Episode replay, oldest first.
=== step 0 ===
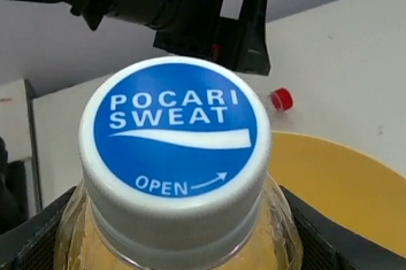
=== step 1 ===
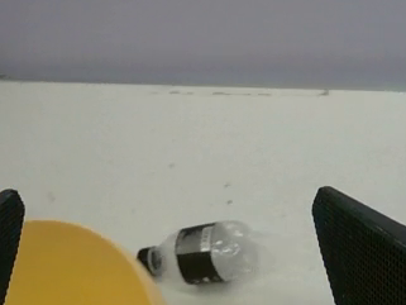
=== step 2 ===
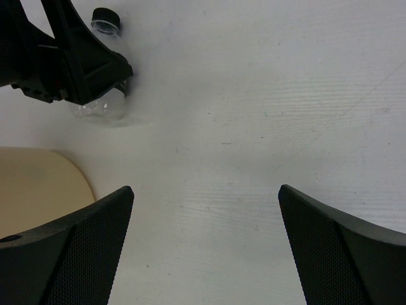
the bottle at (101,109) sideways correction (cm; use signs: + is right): -13
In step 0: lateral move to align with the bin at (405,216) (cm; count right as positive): 14
